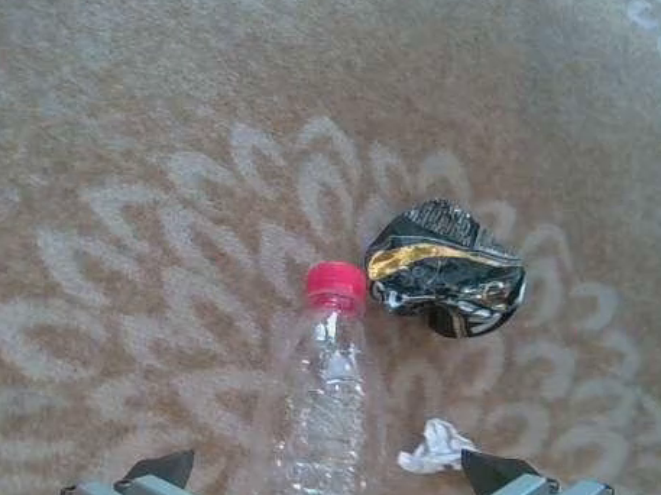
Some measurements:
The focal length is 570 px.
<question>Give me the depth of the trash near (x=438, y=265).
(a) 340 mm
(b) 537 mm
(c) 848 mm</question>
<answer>a</answer>
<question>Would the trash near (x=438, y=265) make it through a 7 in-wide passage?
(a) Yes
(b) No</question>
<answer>a</answer>
